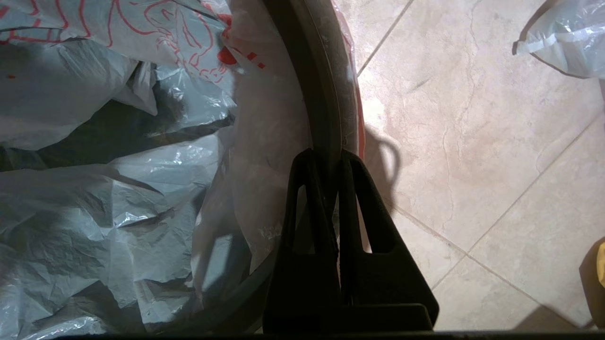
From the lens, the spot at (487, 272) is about 49.1 cm away.
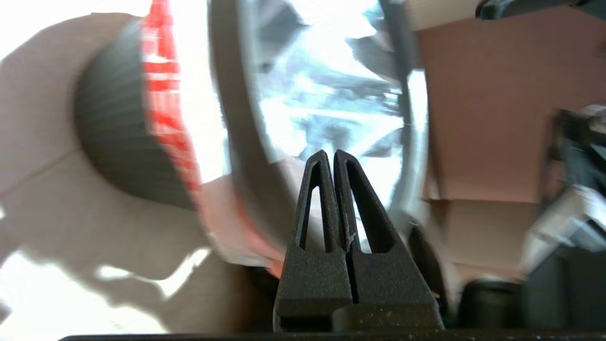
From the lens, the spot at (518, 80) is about 91.7 cm away.
